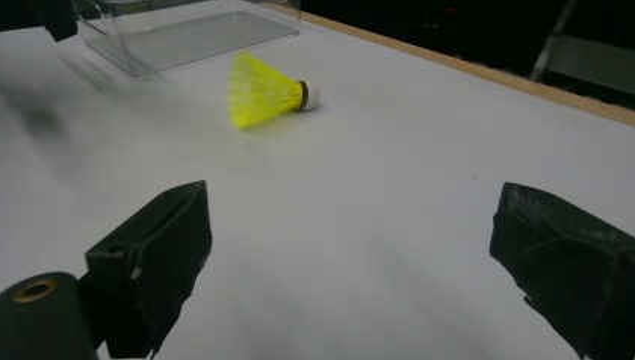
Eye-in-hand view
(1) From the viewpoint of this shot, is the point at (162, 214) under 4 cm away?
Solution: no
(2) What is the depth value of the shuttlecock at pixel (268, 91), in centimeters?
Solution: I'd estimate 28.5 cm.
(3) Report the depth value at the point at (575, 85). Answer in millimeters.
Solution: About 1172 mm from the camera.
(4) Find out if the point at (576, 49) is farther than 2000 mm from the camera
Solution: no
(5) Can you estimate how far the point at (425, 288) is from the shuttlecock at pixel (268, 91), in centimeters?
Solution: Approximately 20.0 cm.
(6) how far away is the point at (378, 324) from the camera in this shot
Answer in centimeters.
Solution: Looks like 16.6 cm.
